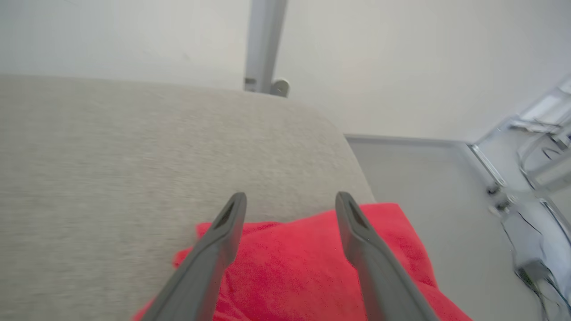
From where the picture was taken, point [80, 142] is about 20.8 centimetres away.
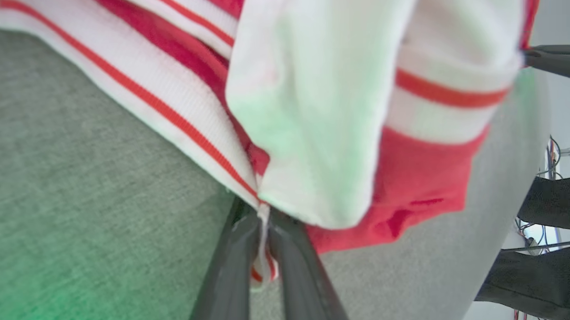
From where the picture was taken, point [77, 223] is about 7.2 centimetres away.
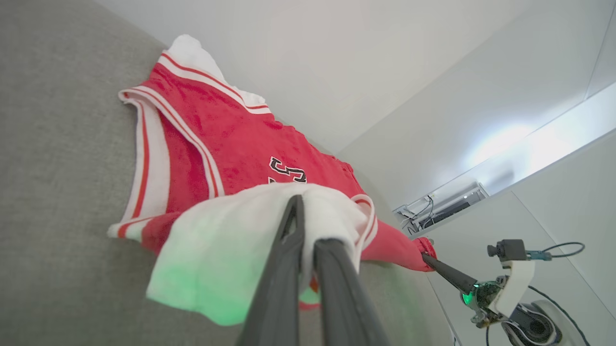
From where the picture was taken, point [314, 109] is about 71.0 centimetres away.
